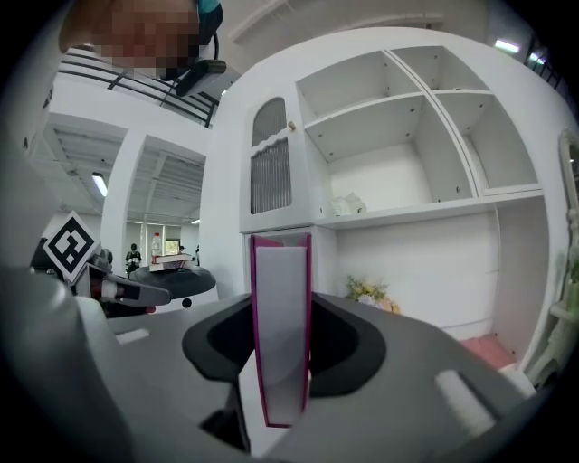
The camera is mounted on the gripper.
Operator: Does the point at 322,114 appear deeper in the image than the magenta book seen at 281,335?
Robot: yep
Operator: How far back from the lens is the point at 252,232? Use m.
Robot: 0.478 metres
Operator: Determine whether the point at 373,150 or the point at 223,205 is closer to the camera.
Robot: the point at 373,150
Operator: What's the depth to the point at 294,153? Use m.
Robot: 0.387 metres
